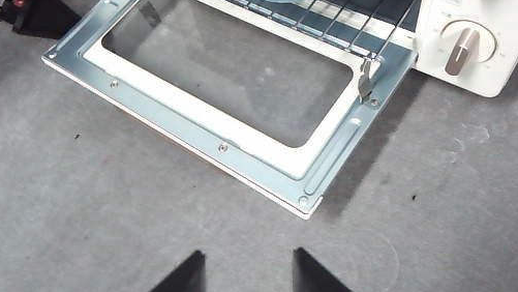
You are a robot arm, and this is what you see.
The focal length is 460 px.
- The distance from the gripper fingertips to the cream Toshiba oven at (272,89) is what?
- About 31.7 cm.
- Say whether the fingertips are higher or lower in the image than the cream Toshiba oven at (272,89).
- Lower.
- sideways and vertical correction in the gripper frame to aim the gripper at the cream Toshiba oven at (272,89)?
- Right: 2.3 cm / down: 2.8 cm.
